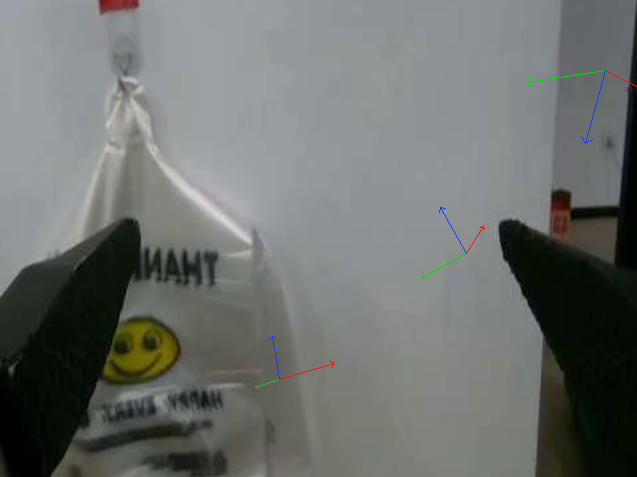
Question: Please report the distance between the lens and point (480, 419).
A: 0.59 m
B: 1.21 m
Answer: A

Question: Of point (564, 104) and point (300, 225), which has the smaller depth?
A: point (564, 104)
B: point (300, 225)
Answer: B

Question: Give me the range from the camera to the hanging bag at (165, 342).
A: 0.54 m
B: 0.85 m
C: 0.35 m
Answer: A

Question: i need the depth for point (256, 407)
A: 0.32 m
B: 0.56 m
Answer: B

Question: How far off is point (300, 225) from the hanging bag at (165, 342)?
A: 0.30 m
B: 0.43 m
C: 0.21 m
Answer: C

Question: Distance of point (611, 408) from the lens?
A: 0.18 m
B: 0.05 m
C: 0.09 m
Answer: C

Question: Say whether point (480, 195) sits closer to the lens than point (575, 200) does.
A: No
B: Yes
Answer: B

